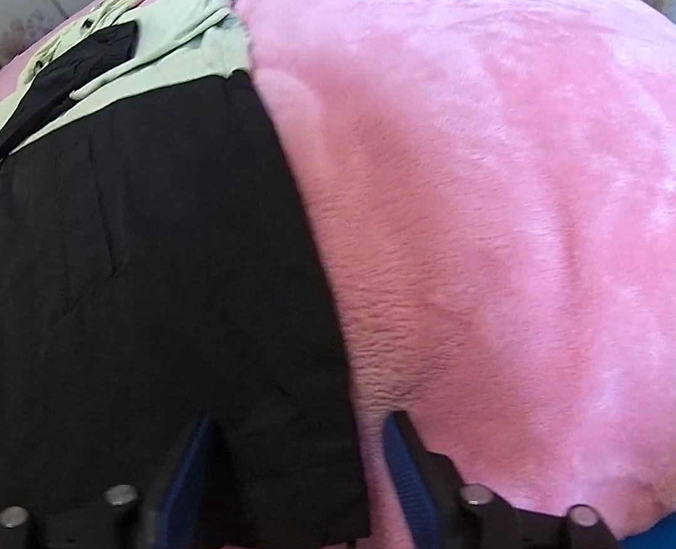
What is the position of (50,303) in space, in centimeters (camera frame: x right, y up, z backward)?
(-13.1, -1.0, -14.2)

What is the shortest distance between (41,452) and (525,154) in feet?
0.748

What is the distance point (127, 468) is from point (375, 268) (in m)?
0.112

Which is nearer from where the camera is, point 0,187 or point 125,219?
point 125,219

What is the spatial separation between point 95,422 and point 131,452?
0.021 meters

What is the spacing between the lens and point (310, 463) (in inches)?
4.04

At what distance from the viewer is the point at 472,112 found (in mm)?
142

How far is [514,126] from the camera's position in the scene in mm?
132

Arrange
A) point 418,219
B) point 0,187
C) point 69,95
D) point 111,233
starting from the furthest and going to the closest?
point 69,95 → point 0,187 → point 111,233 → point 418,219

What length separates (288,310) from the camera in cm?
12.1

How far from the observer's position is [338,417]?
10.7cm

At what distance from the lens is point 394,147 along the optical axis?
143mm

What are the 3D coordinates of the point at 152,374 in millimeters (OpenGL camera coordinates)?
(-65, -34, -121)

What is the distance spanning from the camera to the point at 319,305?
12.1 centimetres

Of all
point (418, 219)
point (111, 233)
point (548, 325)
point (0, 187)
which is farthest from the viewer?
point (0, 187)

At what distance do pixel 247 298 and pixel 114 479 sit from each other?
0.085 meters

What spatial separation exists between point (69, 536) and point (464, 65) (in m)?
0.223

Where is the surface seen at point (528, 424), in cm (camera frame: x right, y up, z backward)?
(5.6, -4.1, -9.6)

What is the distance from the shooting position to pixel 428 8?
198mm

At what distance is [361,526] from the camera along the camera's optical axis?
9.6 centimetres

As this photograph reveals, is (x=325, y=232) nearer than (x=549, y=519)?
No
